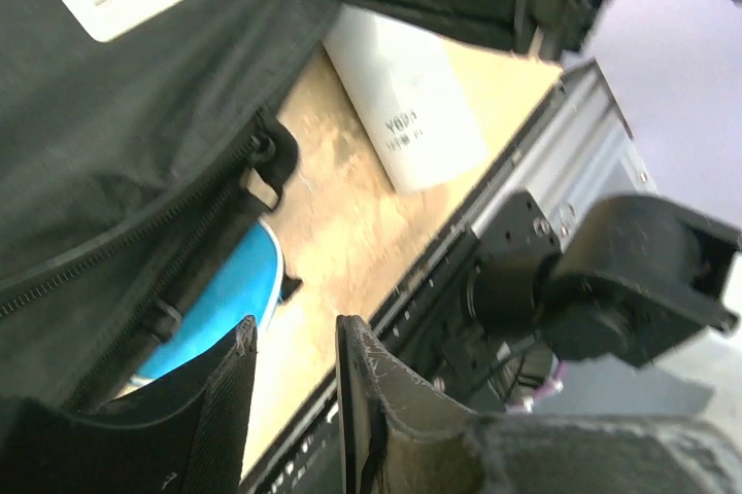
Relative to my fingers, the blue cover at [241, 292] is on my left.
Only counting the approach direction, the blue cover is forward of the fingertip plane by 0.062 m.
